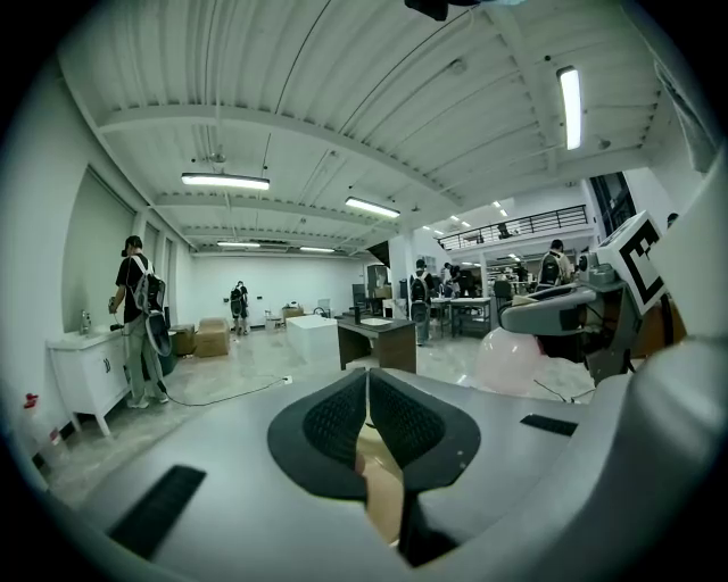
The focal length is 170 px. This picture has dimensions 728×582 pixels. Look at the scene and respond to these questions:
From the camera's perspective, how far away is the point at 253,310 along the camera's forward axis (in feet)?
16.109

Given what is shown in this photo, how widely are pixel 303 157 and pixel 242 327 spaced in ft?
15.964

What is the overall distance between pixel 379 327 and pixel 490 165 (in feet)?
10.195

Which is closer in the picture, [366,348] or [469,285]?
[366,348]

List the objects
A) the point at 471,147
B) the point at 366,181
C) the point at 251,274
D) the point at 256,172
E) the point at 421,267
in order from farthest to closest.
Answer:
1. the point at 251,274
2. the point at 421,267
3. the point at 366,181
4. the point at 256,172
5. the point at 471,147

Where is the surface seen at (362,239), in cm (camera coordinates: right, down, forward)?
(-7.8, -154.8, 565.0)

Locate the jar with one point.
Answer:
(510, 354)

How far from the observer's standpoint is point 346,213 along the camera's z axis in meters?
3.969

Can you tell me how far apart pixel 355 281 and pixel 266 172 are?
4.570 meters

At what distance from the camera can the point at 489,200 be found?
10.659 ft

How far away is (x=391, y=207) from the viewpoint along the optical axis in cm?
373.9

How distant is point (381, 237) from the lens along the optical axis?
17.252 ft

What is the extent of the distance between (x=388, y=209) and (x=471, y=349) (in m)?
3.025

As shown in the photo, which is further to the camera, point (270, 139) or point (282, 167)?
point (282, 167)

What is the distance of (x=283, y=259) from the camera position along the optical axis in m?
5.347

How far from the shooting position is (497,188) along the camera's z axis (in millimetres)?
2702

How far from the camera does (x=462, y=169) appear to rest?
2310mm

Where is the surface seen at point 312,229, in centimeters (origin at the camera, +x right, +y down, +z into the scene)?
(-152.0, -162.8, 471.0)
